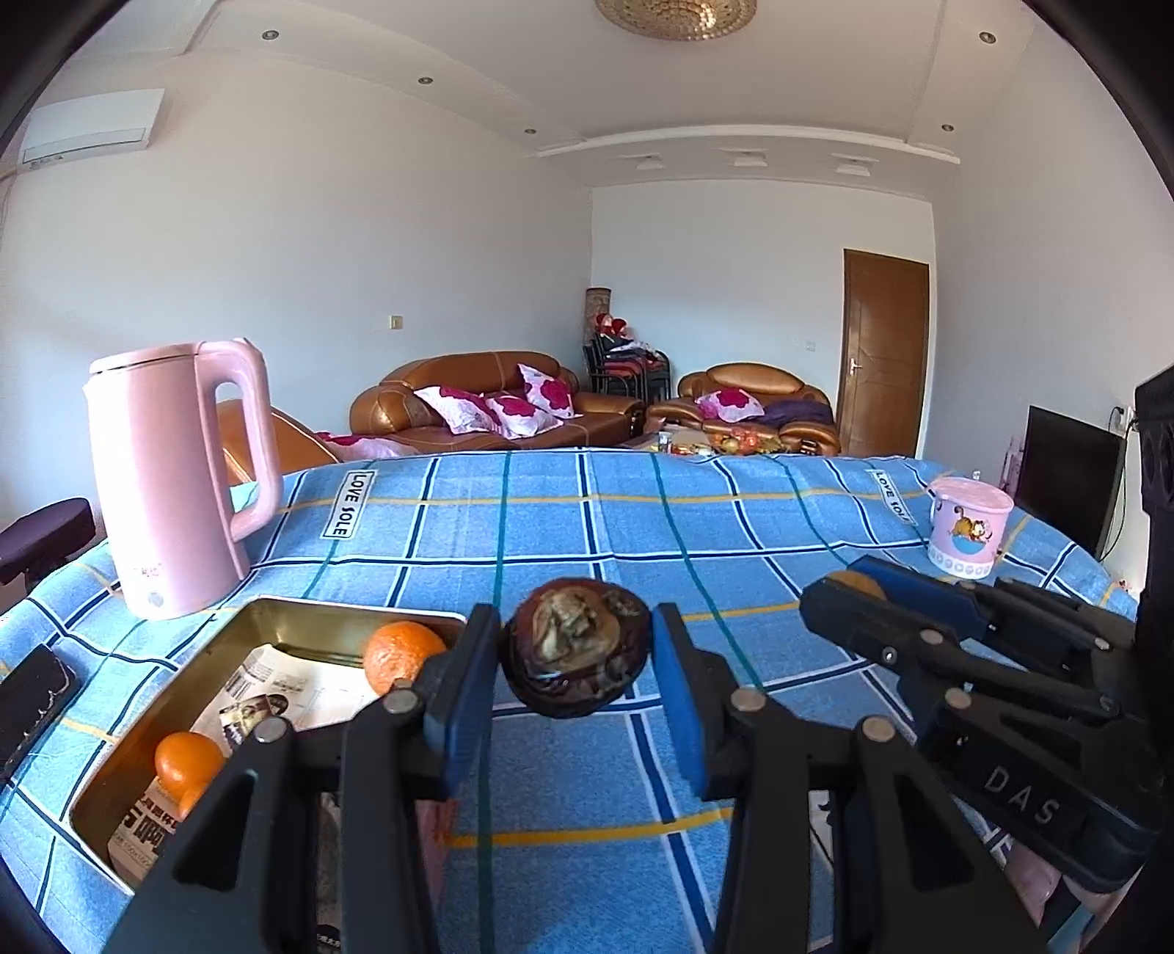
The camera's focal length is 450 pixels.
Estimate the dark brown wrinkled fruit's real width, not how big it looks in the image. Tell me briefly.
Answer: 35 millimeters, roughly.
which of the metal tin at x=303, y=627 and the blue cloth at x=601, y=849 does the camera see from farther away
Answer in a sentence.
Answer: I'd go with the metal tin.
